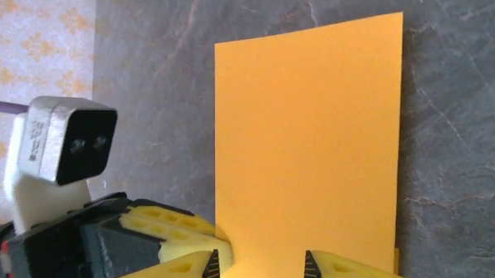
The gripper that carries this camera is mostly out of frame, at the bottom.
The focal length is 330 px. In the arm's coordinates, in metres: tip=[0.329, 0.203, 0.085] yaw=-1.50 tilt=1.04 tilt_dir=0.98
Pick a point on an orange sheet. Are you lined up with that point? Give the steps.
Orange sheet: at (309, 99)
Going straight down, the gripper lands at: (383, 241)
Offset right in the image ≈ -0.027 m
Offset up in the image ≈ 0.061 m
Image right, in the arm's axes = (cos(yaw), sin(yaw)) = (cos(-1.50), sin(-1.50)) = (0.071, -0.997)
Image up, in the arm's axes = (-sin(yaw), cos(yaw)) = (0.997, 0.071)
Move = offset right * image right + offset up * image up = -0.027 * (0.071, -0.997) + 0.061 * (0.997, 0.071) = (0.059, 0.031) m
New position = tip + move = (0.329, 0.203) + (0.059, 0.031) = (0.388, 0.234) m
Length of the move = sqrt(0.059^2 + 0.031^2) = 0.067 m
Lined up (within 0.02 m)? 0.067 >= 0.02, so no
